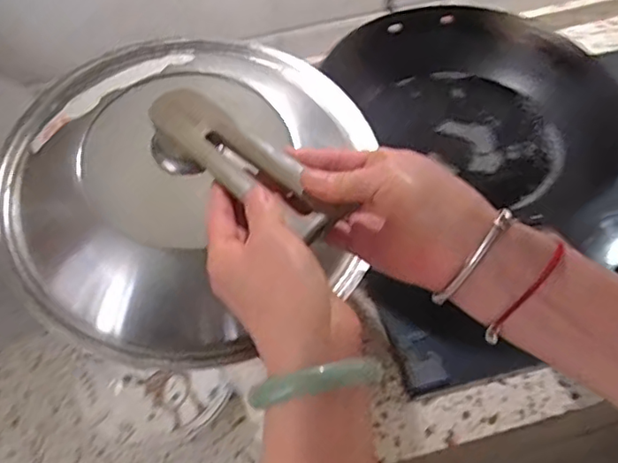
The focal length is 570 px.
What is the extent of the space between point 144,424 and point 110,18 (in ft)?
1.747

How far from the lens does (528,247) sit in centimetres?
31.0

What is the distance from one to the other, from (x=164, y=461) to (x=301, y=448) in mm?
394

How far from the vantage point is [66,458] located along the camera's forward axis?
60.5cm

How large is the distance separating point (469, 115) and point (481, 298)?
1.581 ft

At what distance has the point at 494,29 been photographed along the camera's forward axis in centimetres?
74.7

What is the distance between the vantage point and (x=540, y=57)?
0.727 m

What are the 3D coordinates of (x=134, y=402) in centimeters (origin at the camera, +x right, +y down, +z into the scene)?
(-18.7, 18.3, 60.9)

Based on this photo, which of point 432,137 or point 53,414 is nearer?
point 53,414

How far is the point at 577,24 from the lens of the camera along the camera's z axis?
37.95 inches

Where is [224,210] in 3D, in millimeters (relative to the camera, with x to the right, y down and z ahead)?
(-54, -13, 361)

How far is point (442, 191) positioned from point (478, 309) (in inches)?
2.71

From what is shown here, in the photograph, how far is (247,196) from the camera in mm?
358

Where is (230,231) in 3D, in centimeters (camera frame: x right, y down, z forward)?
(-4.8, 0.0, 34.8)

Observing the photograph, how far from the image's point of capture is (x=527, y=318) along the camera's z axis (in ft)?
1.034

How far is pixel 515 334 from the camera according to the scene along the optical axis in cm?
32.5

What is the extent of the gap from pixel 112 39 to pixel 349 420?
69.6cm

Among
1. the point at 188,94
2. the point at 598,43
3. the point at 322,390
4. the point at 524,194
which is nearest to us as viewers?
the point at 322,390

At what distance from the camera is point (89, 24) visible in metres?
0.775

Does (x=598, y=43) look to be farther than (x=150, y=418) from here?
Yes

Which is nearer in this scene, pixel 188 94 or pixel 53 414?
pixel 188 94

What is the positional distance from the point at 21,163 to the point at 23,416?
1.043 feet

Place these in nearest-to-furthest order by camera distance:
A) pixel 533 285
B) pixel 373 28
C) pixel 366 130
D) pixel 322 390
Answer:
pixel 322 390 < pixel 533 285 < pixel 366 130 < pixel 373 28
